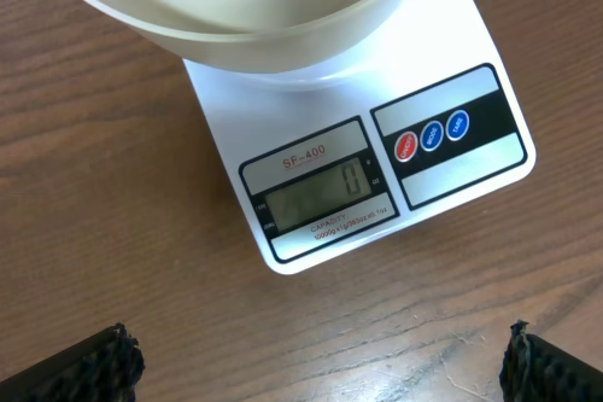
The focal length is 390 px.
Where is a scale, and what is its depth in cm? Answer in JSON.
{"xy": [373, 138], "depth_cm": 19.8}
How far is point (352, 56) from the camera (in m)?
0.19
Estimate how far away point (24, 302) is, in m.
0.22
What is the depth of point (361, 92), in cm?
19.8
